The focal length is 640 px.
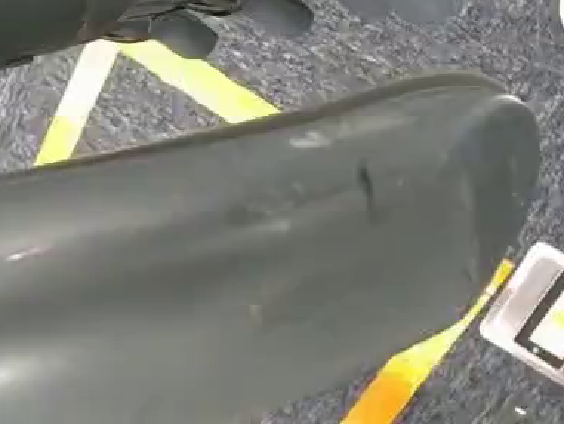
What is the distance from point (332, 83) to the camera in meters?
0.628

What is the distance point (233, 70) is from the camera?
0.665m

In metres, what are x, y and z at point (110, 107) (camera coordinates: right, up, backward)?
(-0.199, 0.122, -0.732)

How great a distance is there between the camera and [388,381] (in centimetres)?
67.3

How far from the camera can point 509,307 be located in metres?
0.611

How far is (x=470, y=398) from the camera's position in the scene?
2.122 feet

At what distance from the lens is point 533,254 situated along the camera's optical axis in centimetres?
59.2

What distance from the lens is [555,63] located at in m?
0.550

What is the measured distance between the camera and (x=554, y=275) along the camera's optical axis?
59.0 centimetres

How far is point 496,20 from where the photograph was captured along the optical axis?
1.831ft

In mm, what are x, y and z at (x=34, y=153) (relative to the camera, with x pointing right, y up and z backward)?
(-308, 74, -790)
